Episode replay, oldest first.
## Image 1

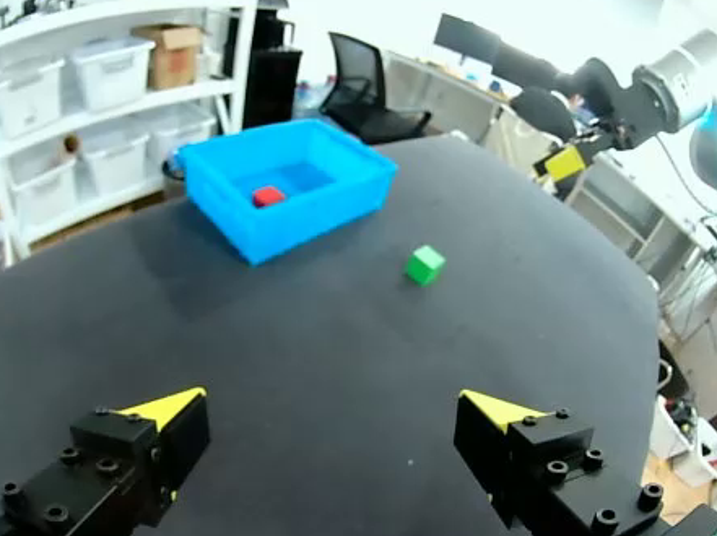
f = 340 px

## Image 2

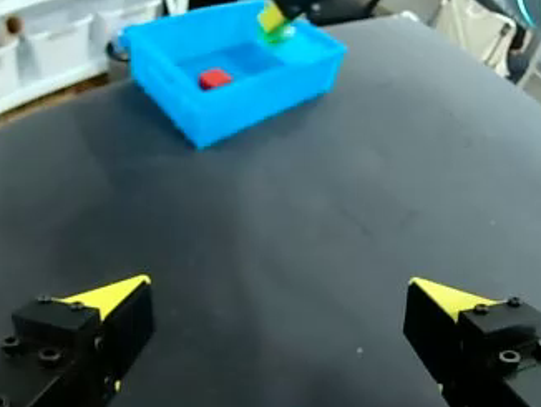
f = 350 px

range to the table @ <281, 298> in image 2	10.8in
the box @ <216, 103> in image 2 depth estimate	12.5in
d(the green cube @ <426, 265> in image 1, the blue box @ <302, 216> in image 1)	5.8in
